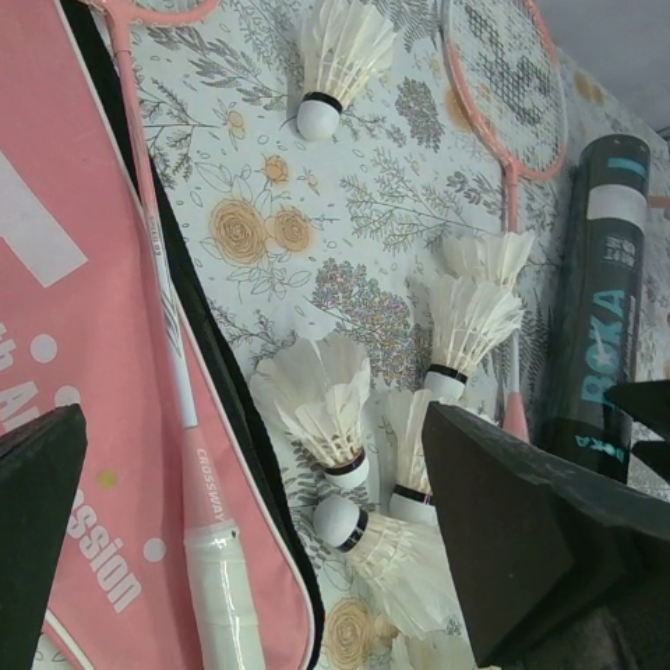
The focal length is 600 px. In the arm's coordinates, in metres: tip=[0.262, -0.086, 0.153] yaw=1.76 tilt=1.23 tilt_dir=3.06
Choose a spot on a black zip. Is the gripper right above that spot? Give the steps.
Black zip: pixel (228, 380)
Going straight down, the gripper lands at: (71, 451)
Offset right in the image ≈ 0.079 m
Offset up in the image ≈ 0.040 m
Image right, in the arm's axes = (cos(yaw), sin(yaw)) = (cos(1.76), sin(1.76)) = (-0.188, 0.982)
Image up, in the arm's axes = (-sin(yaw), cos(yaw)) = (-0.982, -0.188)
Move = offset right · image right + offset up · image up = 0.079 · (-0.188, 0.982) + 0.040 · (-0.982, -0.188) = (-0.054, 0.070) m
New position = tip + move = (0.262, -0.086) + (-0.054, 0.070) = (0.208, -0.016) m
Length of the move = √((-0.054)² + 0.070²) = 0.088 m
Lined up (within 0.02 m)? 0.088 ≥ 0.02, so no
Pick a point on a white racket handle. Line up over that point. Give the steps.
White racket handle: pixel (217, 566)
Going straight down, the gripper lands at: (71, 451)
Offset right in the image ≈ 0.057 m
Offset up in the image ≈ -0.046 m
Image right, in the arm's axes = (cos(yaw), sin(yaw)) = (cos(1.76), sin(1.76)) = (-0.188, 0.982)
Image up, in the arm's axes = (-sin(yaw), cos(yaw)) = (-0.982, -0.188)
Move = offset right · image right + offset up · image up = 0.057 · (-0.188, 0.982) + (-0.046) · (-0.982, -0.188) = (0.034, 0.065) m
New position = tip + move = (0.262, -0.086) + (0.034, 0.065) = (0.296, -0.021) m
Length of the move = √(0.034² + 0.065²) = 0.073 m
Lined up before moving (within 0.02 m)? 0.073 ≥ 0.02, so no
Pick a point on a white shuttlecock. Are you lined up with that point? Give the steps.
White shuttlecock: pixel (348, 34)
Going straight down, the gripper lands at: (71, 451)
Offset right in the image ≈ 0.136 m
Offset up in the image ≈ 0.259 m
Image right, in the arm's axes = (cos(yaw), sin(yaw)) = (cos(1.76), sin(1.76)) = (-0.188, 0.982)
Image up, in the arm's axes = (-sin(yaw), cos(yaw)) = (-0.982, -0.188)
Move = offset right · image right + offset up · image up = 0.136 · (-0.188, 0.982) + 0.259 · (-0.982, -0.188) = (-0.280, 0.085) m
New position = tip + move = (0.262, -0.086) + (-0.280, 0.085) = (-0.018, -0.001) m
Length of the move = √((-0.280)² + 0.085²) = 0.293 m
Lined up (within 0.02 m)? 0.293 ≥ 0.02, so no
